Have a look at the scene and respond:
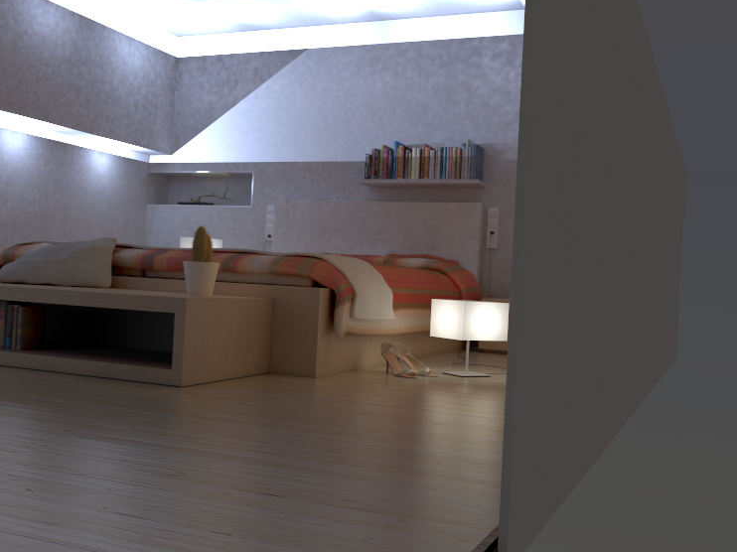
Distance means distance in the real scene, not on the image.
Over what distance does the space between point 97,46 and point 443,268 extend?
124 inches

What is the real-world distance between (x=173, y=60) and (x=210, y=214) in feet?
4.47

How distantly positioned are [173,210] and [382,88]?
2.07 meters

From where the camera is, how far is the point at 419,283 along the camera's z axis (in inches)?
181

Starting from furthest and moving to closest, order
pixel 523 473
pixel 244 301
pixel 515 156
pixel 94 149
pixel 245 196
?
pixel 245 196
pixel 94 149
pixel 515 156
pixel 244 301
pixel 523 473

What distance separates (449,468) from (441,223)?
4538 millimetres

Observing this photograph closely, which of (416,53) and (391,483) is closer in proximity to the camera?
(391,483)

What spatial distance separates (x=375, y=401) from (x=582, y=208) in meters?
1.35

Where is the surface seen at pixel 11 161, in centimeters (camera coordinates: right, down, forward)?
(-247, -79, 596)

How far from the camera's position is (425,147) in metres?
6.36

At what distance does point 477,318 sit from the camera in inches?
152

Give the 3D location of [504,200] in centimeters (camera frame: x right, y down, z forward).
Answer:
(96, -54, 632)

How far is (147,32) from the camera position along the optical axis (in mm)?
6965

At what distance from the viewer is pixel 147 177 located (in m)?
7.43

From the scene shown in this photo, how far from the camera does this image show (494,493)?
1.71 meters

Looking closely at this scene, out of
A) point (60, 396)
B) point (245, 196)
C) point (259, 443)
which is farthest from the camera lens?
point (245, 196)

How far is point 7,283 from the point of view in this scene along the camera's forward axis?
368 cm

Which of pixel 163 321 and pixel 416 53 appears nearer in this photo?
pixel 163 321

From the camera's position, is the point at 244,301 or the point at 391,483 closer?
the point at 391,483

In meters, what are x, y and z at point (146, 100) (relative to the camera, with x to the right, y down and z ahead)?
(-1.79, -1.41, 7.00)

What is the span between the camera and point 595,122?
1.87 m

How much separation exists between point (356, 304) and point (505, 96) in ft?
10.4

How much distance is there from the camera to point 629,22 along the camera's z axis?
2.38m
